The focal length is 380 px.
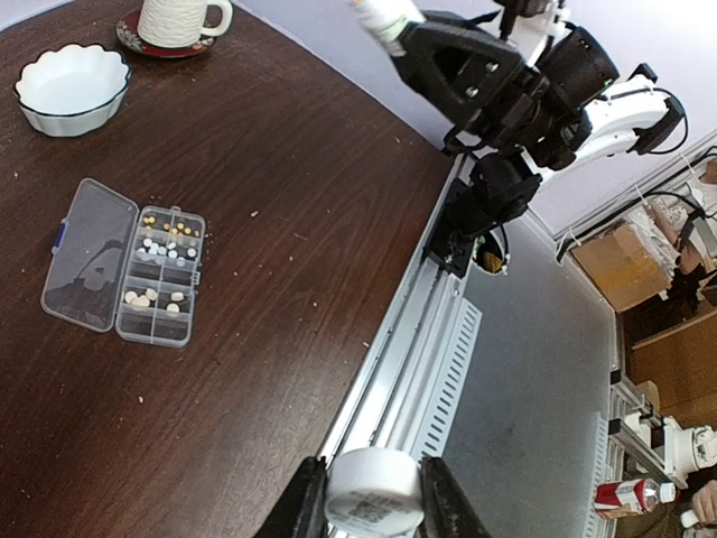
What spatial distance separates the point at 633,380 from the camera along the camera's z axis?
2.294m

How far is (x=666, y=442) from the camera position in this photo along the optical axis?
25.09 inches

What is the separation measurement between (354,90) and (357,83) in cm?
9.0

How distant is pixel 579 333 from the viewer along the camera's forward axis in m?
0.639

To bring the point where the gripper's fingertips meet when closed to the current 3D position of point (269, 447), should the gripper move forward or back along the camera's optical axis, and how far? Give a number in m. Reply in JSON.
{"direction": "forward", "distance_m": 0.203}

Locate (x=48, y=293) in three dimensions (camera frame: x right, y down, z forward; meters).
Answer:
(-0.242, 0.010, 0.213)

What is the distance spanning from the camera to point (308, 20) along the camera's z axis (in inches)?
24.00

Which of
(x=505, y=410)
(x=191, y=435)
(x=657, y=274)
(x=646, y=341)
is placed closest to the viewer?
(x=191, y=435)

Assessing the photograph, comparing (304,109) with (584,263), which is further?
(584,263)

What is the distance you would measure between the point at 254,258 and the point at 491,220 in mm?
313

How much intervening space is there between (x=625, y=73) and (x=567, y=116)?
35.2 cm

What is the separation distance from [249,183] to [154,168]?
0.363 ft

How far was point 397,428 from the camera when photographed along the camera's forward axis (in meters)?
0.366

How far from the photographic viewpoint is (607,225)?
0.651 m

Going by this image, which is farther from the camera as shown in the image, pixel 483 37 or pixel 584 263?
pixel 584 263

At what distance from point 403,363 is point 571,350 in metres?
0.377

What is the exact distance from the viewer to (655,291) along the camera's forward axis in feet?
2.249

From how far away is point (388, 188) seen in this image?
522 mm

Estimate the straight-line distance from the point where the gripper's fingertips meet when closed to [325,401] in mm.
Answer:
261

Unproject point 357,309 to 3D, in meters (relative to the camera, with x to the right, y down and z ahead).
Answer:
(-0.013, 0.032, 0.407)

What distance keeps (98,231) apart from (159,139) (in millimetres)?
152

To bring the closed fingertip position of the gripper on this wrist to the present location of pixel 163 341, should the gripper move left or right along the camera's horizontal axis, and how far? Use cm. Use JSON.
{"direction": "left", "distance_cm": 17.0}

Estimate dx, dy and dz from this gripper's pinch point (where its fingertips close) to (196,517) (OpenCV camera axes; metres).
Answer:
(-0.139, 0.136, 0.145)

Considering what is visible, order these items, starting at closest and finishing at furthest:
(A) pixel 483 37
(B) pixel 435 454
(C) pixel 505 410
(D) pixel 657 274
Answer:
(A) pixel 483 37 → (B) pixel 435 454 → (C) pixel 505 410 → (D) pixel 657 274

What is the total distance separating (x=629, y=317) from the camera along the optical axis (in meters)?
2.665

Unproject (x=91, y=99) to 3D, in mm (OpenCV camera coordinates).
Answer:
(-328, -213, 326)
